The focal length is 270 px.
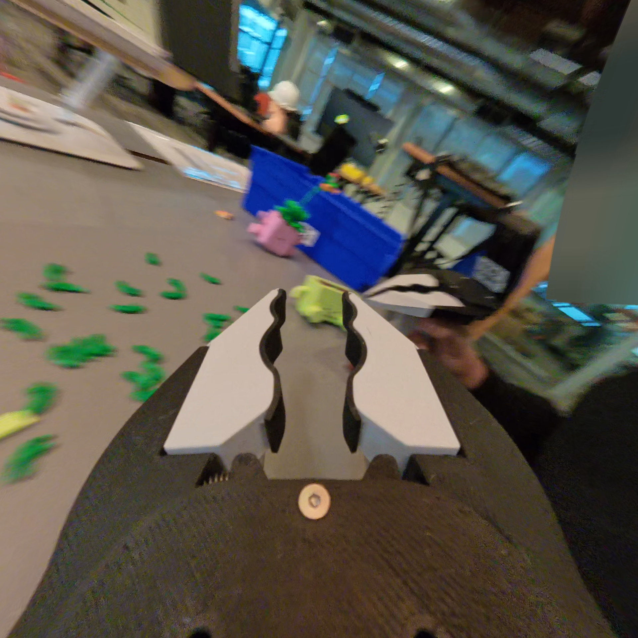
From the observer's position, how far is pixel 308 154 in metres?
2.478

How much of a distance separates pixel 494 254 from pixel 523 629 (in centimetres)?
32.4

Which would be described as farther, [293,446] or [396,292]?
[396,292]

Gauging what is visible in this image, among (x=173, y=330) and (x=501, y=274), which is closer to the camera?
(x=173, y=330)

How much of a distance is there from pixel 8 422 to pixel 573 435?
389 mm

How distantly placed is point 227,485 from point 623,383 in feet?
1.182

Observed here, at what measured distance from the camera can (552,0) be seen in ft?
9.624

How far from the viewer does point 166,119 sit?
3.634 m

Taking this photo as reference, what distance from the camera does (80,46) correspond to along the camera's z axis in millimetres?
3083

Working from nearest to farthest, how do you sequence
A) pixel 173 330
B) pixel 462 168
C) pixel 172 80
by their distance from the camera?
pixel 173 330
pixel 172 80
pixel 462 168

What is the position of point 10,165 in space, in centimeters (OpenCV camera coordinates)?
(-28.8, -14.3, 25.0)

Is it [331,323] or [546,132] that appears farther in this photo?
[546,132]

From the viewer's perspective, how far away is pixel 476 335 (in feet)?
9.234

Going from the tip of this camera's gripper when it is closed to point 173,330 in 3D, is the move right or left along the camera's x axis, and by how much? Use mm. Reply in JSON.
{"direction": "left", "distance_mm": 111}

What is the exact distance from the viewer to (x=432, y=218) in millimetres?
1603

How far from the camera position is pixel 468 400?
0.075 metres

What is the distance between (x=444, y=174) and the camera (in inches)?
57.18

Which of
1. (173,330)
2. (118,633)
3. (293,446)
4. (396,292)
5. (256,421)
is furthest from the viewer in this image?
(396,292)

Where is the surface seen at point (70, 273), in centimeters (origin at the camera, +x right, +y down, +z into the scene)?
(-18.1, -3.3, 19.5)

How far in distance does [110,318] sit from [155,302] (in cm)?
3.6

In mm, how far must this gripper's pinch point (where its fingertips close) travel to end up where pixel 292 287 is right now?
211

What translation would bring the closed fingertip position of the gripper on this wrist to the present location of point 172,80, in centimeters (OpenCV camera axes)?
(-18.9, -29.4, 19.4)

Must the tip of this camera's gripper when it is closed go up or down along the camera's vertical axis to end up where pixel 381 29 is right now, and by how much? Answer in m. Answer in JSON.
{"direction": "up", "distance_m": 4.800}

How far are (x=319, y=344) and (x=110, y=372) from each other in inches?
7.15

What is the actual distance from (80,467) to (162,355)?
7.6 cm

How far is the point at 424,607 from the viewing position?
1.53 inches

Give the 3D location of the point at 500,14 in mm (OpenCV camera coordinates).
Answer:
(2204, -3694, 3243)
